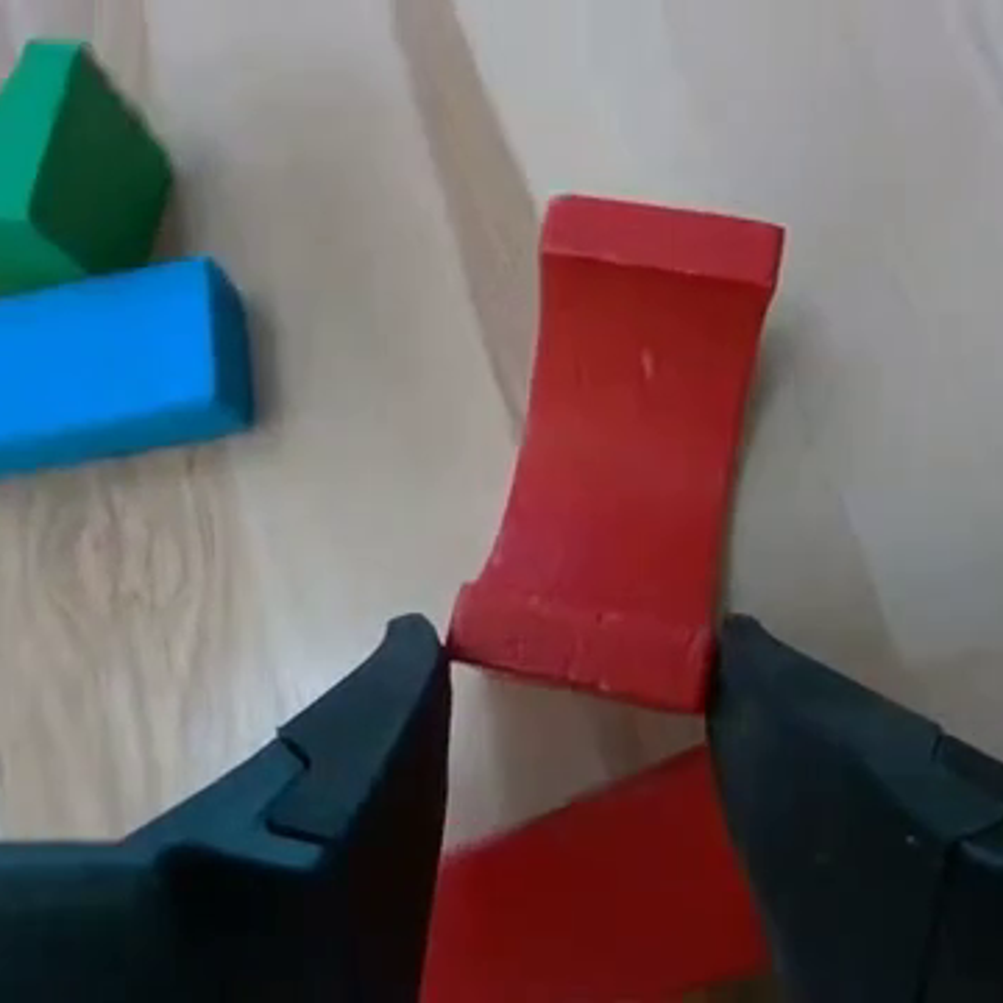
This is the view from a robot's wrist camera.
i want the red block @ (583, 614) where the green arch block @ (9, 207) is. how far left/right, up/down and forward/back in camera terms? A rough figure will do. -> Left 3 inches / up 2 inches / forward 1 inch.
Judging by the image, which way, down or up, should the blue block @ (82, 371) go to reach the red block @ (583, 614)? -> Down.
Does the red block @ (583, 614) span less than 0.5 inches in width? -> No.
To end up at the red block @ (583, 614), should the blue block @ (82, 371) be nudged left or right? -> Right.
